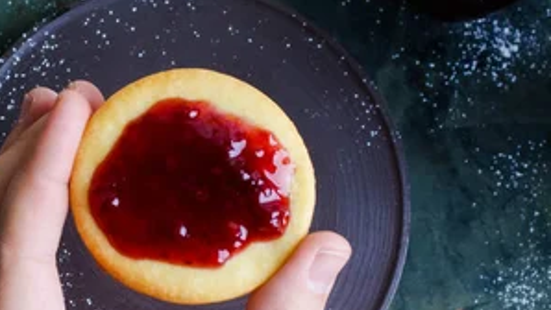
**Between the dark ceramic plate and the round cookie with jam at column 191, row 187, which is at greater depth?**
Of the dark ceramic plate and the round cookie with jam at column 191, row 187, the more remote from the camera is the dark ceramic plate.

**Give the depth of the point at column 489, row 277 relative to the camera.**
In this image, the depth of the point at column 489, row 277 is roughly 24.6 in.

**Less than 40 in from the camera: is that where the point at column 233, row 183 is? True or false?**
true

**Work out which of the point at column 424, row 72 and the point at column 230, row 128 is closer to the camera.**
Measured from the camera, the closer of the point at column 424, row 72 and the point at column 230, row 128 is the point at column 230, row 128.

**Could you work out the distance between the dark ceramic plate at column 276, row 69 and the round cookie with jam at column 191, row 187?**
Measured point to point, the dark ceramic plate at column 276, row 69 and the round cookie with jam at column 191, row 187 are 4.4 in apart.

**Could you work out the distance between the point at column 489, row 277 and the point at column 230, row 128?**
The point at column 489, row 277 and the point at column 230, row 128 sit about 6.0 in from each other.

